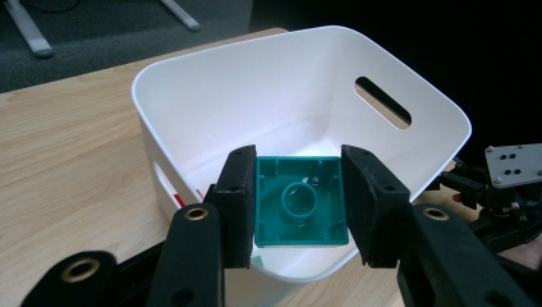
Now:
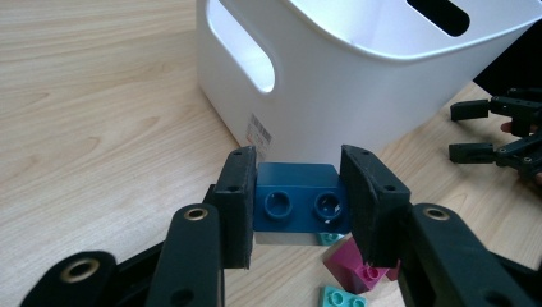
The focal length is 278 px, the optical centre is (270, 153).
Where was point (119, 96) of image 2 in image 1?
[78, 224]
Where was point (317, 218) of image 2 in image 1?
moved
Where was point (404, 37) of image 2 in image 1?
[357, 123]
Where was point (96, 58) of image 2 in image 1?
[53, 180]
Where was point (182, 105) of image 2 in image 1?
[142, 224]
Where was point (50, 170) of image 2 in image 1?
out of view
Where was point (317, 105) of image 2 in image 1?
[257, 290]
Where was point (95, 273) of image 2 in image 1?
on the gripper
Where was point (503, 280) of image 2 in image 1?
on the gripper
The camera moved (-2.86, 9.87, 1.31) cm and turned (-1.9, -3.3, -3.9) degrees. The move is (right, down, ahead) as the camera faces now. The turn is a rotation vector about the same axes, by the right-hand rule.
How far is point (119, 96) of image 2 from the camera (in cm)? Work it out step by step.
Same point in image 1: (78, 224)
Lens distortion: small
Corrected for the turn = (78, 224) rotated by (1.9, 3.3, 3.9) degrees = (98, 200)
Parallax in y = 200 - 96 = 104 px
Pixels from centre = 200 - 153 = 47 px
Depth = (focal length · move down - pixels from centre · move ahead) / parallax = (278 · 9.87 - 47 · 1.31) / 104 = (2743.86 - 61.57) / 104 = 2682.29 / 104 = 25.8 cm
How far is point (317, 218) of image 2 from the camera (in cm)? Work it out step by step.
Same point in image 1: it moved, so can't triangulate
Depth ≈ 9.3 cm
